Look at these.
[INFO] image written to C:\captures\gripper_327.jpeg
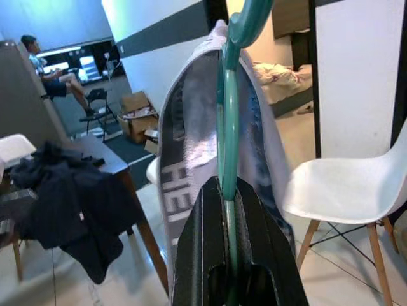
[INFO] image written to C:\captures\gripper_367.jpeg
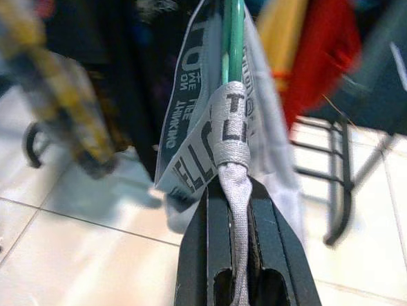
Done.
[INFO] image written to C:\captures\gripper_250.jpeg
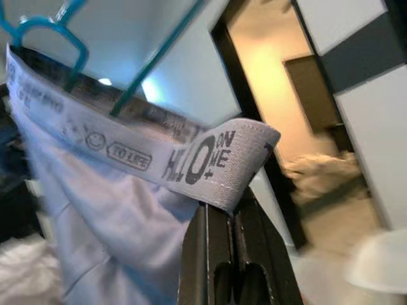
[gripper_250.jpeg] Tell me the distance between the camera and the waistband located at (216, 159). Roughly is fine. Depth: 9 centimetres.
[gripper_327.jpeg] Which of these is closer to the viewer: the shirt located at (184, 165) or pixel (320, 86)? The shirt located at (184, 165) is nearer.
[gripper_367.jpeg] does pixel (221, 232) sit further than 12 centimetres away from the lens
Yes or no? No.
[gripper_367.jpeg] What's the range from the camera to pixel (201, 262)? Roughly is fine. About 7 centimetres from the camera.
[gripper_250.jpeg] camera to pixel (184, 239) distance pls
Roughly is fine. The camera is 7 centimetres from pixel (184, 239).
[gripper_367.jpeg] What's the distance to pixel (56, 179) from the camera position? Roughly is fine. Pixel (56, 179) sits about 97 centimetres away.
